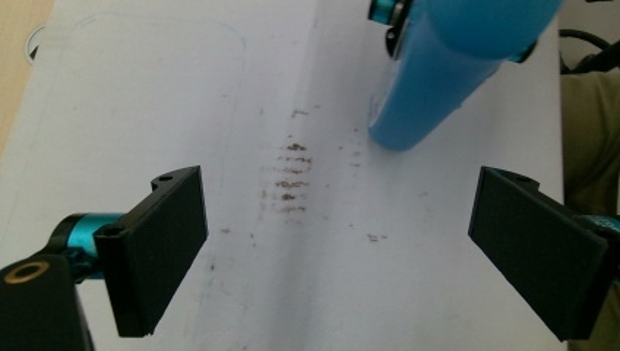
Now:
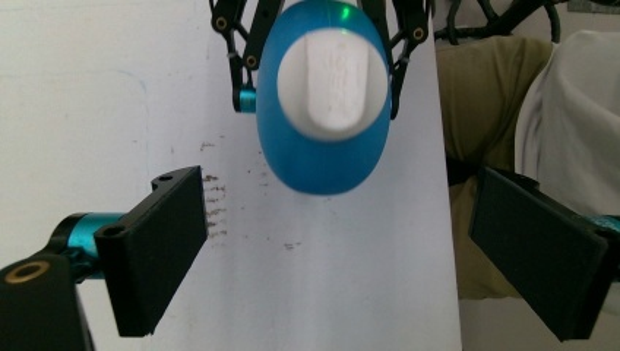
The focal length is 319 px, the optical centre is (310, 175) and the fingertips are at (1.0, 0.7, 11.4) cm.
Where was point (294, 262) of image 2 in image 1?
[377, 257]
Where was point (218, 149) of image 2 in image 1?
[311, 119]
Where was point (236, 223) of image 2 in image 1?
[317, 200]
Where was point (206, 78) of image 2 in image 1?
[311, 45]
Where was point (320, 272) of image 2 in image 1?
[405, 275]
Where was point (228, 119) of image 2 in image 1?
[327, 90]
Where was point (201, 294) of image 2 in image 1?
[263, 274]
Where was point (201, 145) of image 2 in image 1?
[293, 111]
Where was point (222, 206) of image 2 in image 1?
[305, 180]
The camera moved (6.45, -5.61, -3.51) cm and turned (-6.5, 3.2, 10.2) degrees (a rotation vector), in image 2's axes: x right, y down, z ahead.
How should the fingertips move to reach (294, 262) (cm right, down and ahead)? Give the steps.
In image 1: (377, 257)
Lens distortion: small
Without the rotation = (377, 257) rotated by (6.5, -3.2, -10.2) degrees = (367, 208)
Shift in x = 367 − 294 = 73 px
Pixels from centre = 367 − 310 = 57 px
Depth = (focal length × move right − pixels from centre × move ahead) / shift = (319 × 6.45 − 57 × (-3.51)) / 73 = (2057.55 − (-200.07)) / 73 = 2257.62 / 73 = 30.9 cm
Right of the camera = (x − centre x) × depth / focal length = (294 − 310) × 30.9 / 319 = -1.5 cm
Down from the camera = (y − centre y) × depth / focal length = (262 − 175) × 30.9 / 319 = 8.4 cm
From the fingertips = (right, down, depth) − fingertips = (-1.5, 8.4, 30.9) − (1.0, 0.7, 11.4) = (-2.5, 7.7, 19.5) cm
Between the fingers? no
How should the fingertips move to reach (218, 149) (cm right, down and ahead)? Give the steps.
In image 1: (311, 119)
Lens distortion: small
Without the rotation = (311, 119) rotated by (6.5, -3.2, -10.2) degrees = (280, 83)
Shift in y = 83 − 149 = -66 px
Pixels from centre = 83 − 175 = -92 px
Depth = (focal length × move down − pixels from centre × move ahead) / shift = (319 × (-5.61) − (-92) × (-3.51)) / (-66) = (-1789.59 − 322.92) / (-66) = -2112.51 / (-66) = 32.0 cm
Right of the camera = (x − centre x) × depth / focal length = (218 − 310) × 32.0 / 319 = -9.2 cm
Down from the camera = (y − centre y) × depth / focal length = (149 − 175) × 32.0 / 319 = -2.6 cm
From the fingertips = (right, down, depth) − fingertips = (-9.2, -2.6, 32.0) − (1.0, 0.7, 11.4) = (-10.2, -3.3, 20.6) cm
Between the fingers? no
